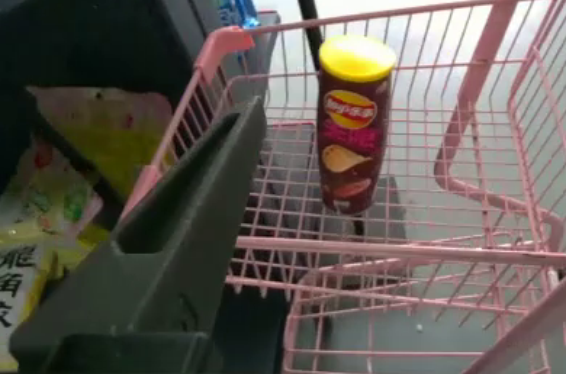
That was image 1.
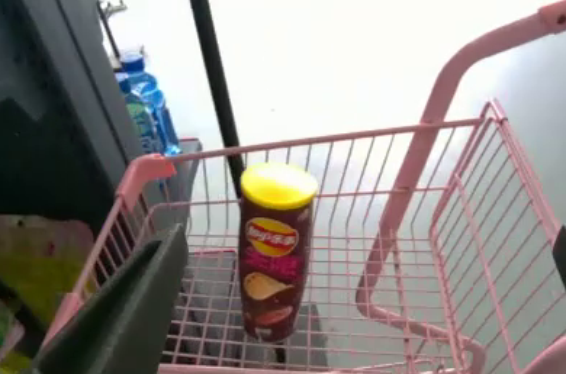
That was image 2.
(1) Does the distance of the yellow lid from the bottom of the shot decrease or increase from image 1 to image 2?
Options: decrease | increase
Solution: decrease
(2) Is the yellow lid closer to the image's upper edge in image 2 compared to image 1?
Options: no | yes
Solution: no
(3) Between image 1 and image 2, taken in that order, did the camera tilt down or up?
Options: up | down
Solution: up
